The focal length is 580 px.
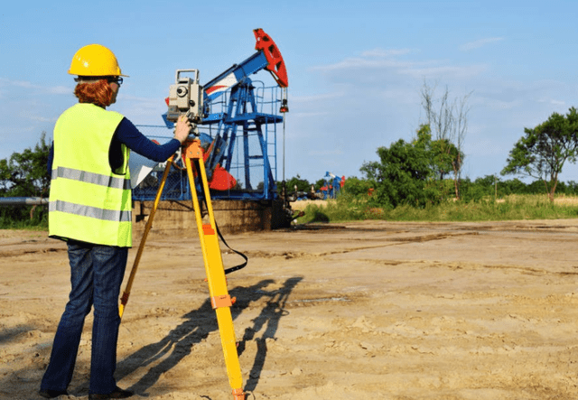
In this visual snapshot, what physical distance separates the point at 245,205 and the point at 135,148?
12669 millimetres

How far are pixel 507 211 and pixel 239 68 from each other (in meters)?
13.0

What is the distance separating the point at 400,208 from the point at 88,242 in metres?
21.0

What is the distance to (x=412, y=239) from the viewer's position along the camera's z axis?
42.5 ft

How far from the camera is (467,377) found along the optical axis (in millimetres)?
3422

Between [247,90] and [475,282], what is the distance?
38.8 feet

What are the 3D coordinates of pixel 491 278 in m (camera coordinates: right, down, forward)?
(2.52, 0.98, 7.19)

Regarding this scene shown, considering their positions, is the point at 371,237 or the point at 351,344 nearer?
the point at 351,344

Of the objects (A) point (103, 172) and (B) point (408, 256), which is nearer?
(A) point (103, 172)

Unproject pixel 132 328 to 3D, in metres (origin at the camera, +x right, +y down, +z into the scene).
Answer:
(-1.28, 1.05, 4.73)

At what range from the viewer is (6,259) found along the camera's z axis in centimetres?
970

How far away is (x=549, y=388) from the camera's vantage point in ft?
10.7

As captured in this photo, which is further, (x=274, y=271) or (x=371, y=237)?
(x=371, y=237)

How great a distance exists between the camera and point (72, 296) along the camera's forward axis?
3086mm

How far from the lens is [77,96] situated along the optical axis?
3.09m

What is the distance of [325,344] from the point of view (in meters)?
4.20

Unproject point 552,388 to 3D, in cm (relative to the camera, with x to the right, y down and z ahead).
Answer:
(148, 106, 325)

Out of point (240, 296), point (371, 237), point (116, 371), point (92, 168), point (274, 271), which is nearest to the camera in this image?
point (92, 168)

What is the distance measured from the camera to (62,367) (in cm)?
310

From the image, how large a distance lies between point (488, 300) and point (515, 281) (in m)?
1.35

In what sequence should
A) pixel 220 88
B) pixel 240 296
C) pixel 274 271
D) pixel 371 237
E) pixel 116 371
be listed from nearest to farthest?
pixel 116 371 → pixel 240 296 → pixel 274 271 → pixel 371 237 → pixel 220 88

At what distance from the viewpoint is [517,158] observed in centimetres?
4128

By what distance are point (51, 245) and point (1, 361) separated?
912 cm
